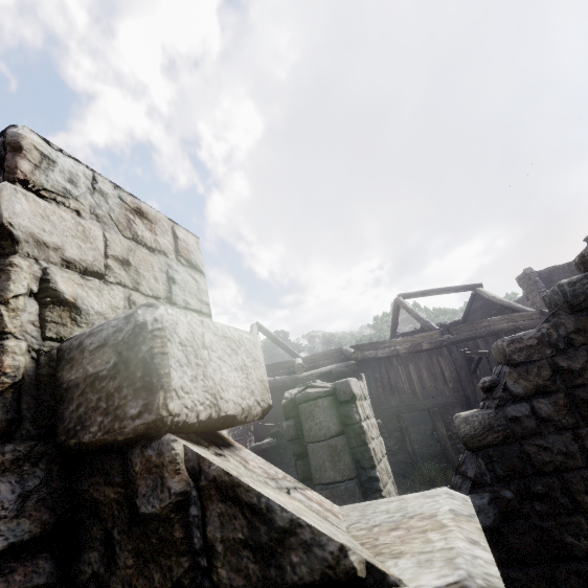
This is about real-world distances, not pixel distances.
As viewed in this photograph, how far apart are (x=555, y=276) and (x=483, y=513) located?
91.7 ft

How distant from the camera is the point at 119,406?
41.9 inches

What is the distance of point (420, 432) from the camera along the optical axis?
20631 mm

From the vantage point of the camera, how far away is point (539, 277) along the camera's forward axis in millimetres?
26338

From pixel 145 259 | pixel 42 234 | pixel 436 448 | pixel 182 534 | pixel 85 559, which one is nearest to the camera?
pixel 182 534

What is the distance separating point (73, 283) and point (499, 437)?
5504 mm

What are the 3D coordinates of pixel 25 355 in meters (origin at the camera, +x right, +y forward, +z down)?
(-0.94, 1.14, 0.22)

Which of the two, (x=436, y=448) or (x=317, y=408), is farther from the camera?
(x=436, y=448)

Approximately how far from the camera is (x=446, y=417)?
47.7 ft

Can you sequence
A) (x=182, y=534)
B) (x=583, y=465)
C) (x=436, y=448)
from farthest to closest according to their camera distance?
(x=436, y=448) > (x=583, y=465) > (x=182, y=534)

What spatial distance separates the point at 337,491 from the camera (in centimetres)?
484

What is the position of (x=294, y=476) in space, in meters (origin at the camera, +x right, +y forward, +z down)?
(0.00, 13.91, 7.69)

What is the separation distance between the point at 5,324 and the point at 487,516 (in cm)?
577

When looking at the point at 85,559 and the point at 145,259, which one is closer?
the point at 85,559

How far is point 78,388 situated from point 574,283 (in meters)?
6.10

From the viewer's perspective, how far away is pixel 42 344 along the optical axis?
1.21m

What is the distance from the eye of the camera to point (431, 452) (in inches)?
647

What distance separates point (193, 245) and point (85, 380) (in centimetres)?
146

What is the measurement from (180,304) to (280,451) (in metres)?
13.9

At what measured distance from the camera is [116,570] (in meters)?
0.98

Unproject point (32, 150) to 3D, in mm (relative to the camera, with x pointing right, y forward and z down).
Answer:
(-1170, 1477, -641)

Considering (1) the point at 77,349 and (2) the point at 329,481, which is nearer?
(1) the point at 77,349

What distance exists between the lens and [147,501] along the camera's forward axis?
1.01 m
